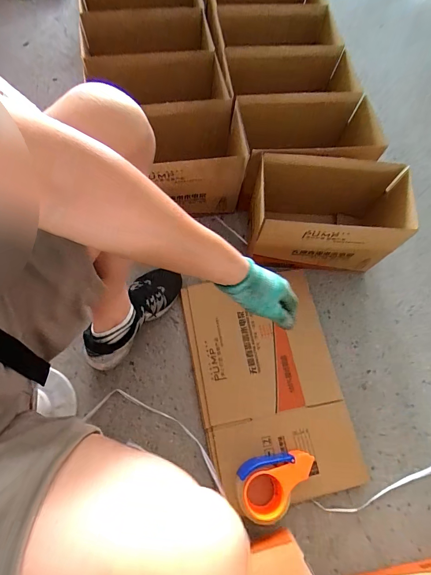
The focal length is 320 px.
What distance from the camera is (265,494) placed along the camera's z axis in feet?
2.119

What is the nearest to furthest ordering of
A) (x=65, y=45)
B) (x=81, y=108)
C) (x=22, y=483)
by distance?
1. (x=22, y=483)
2. (x=81, y=108)
3. (x=65, y=45)

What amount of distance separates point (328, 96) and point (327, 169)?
0.218 metres

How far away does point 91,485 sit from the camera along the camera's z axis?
0.286 metres

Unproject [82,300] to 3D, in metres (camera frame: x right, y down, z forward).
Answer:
(-0.194, 0.019, 0.464)

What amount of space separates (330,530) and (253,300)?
1.800ft

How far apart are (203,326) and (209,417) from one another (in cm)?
20.2

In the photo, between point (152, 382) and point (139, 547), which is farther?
point (152, 382)

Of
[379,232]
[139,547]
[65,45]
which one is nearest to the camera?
[139,547]

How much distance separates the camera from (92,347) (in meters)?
0.651

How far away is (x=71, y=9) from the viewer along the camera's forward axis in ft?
3.688

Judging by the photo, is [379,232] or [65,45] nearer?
[379,232]

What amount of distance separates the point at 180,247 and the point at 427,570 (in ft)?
2.512

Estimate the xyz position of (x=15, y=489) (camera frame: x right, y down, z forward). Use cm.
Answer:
(-18.1, 18.3, 28.9)

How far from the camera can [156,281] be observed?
31.43 inches

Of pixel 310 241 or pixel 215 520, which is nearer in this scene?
pixel 215 520

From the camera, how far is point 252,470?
61.9cm

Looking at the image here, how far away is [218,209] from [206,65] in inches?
13.50

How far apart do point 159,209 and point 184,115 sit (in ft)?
1.797

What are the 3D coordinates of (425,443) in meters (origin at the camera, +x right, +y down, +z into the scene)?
(0.482, 0.358, 0.732)

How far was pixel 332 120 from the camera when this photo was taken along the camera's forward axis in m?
0.947

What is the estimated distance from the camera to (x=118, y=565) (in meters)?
0.235

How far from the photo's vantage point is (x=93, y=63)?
765mm
